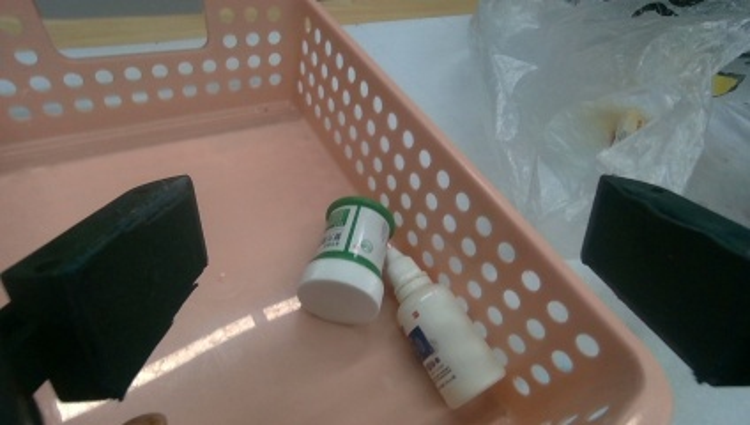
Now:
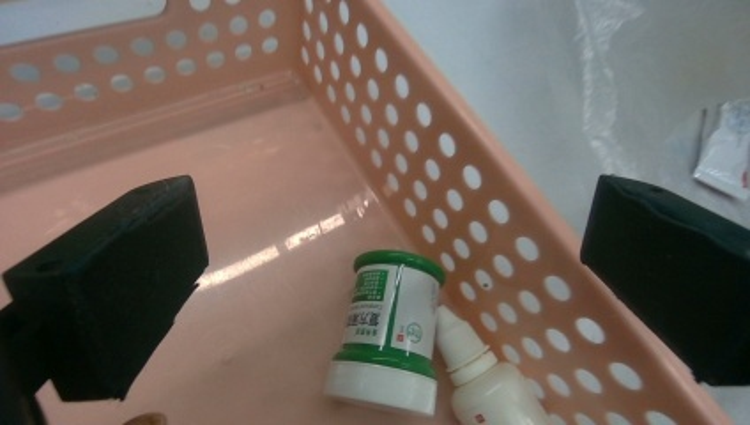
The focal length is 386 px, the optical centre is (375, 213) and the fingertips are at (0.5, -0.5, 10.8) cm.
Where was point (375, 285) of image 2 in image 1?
[340, 218]
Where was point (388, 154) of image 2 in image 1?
[356, 145]
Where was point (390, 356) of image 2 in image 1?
[347, 256]
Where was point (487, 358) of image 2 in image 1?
[424, 278]
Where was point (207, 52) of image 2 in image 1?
[226, 80]
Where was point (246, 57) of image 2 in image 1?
[256, 86]
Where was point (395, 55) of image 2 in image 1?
[361, 70]
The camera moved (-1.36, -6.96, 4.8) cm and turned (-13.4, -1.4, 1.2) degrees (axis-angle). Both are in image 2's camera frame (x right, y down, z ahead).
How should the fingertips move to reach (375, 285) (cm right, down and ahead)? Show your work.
Same point in image 1: (340, 218)
Lens distortion: small
Without the rotation = (340, 218) rotated by (13.4, 1.4, -1.2) degrees = (348, 127)
Disparity in y = 127 - 285 = -158 px
Pixels from centre = 127 - 213 = -86 px
Depth = (focal length * move down - pixels from centre * move ahead) / disparity = (386 * (-6.96) - (-86) * 4.8) / (-158) = (-2686.56 - (-412.8)) / (-158) = -2273.76 / (-158) = 14.4 cm
Right of the camera = (x - centre x) * depth / focal length = (375 - 375) * 14.4 / 386 = 0.0 cm
Down from the camera = (y - centre y) * depth / focal length = (285 - 213) * 14.4 / 386 = 2.7 cm
From the fingertips = (right, down, depth) - fingertips = (0.0, 2.7, 14.4) - (0.5, -0.5, 10.8) = (-0.5, 3.2, 3.6) cm
Between the fingers? no
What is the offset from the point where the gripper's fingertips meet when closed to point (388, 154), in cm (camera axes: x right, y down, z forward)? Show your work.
Same point in image 1: (356, 145)
Lens distortion: small
Without the rotation = (356, 145) rotated by (13.4, 1.4, -1.2) degrees = (362, 47)
Disparity in y = 47 - 154 = -107 px
Pixels from centre = 47 - 213 = -166 px
Depth = (focal length * move down - pixels from centre * move ahead) / disparity = (386 * (-6.96) - (-166) * 4.8) / (-107) = (-2686.56 - (-796.8)) / (-107) = -1889.76 / (-107) = 17.7 cm
Right of the camera = (x - centre x) * depth / focal length = (388 - 375) * 17.7 / 386 = 0.6 cm
Down from the camera = (y - centre y) * depth / focal length = (154 - 213) * 17.7 / 386 = -2.7 cm
From the fingertips = (right, down, depth) - fingertips = (0.6, -2.7, 17.7) - (0.5, -0.5, 10.8) = (0.1, -2.2, 6.9) cm
Between the fingers? no
